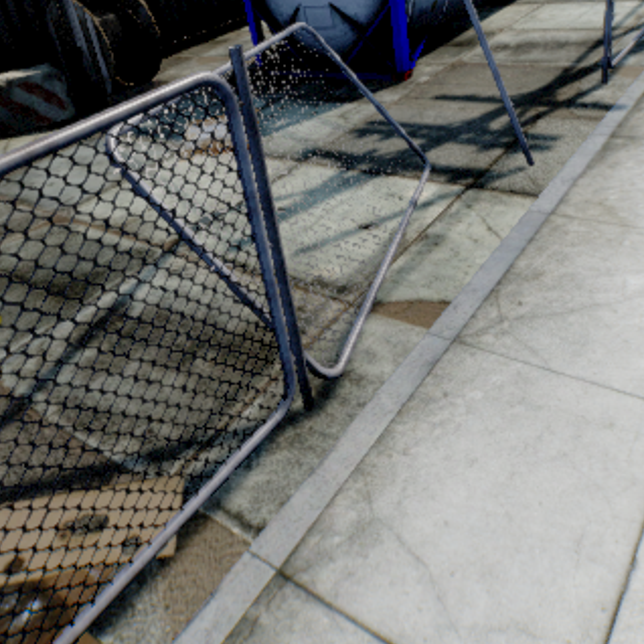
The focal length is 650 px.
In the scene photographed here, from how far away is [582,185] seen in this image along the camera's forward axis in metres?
5.86

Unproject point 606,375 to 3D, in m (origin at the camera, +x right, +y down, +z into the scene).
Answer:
(1.66, 0.28, 3.98)

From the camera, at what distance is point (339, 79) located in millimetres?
9767

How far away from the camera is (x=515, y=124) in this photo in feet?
20.0

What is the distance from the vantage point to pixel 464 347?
4.35 metres

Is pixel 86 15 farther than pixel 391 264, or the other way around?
pixel 86 15

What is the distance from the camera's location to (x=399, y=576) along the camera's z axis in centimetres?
320

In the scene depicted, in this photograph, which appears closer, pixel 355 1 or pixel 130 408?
pixel 130 408

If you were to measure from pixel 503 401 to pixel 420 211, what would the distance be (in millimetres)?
2467

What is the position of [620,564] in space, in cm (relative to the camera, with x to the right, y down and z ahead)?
(129, 101, 310)

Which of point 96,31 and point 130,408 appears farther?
point 96,31

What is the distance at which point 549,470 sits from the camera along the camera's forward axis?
3.52 m

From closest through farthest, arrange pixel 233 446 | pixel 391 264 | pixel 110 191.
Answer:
pixel 233 446 → pixel 391 264 → pixel 110 191

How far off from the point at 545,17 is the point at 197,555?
11167 mm

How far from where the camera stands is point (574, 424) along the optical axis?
373 cm

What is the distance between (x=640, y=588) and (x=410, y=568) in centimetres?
96

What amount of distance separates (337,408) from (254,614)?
1274mm

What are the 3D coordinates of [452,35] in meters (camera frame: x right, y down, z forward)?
(2.36, -5.16, 11.00)

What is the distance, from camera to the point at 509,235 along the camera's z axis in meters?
5.35

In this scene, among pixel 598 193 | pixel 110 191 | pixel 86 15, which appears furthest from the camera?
pixel 86 15

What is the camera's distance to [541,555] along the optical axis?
3179 millimetres

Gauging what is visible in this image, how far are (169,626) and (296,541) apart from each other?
2.21ft

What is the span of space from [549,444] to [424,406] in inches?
28.0
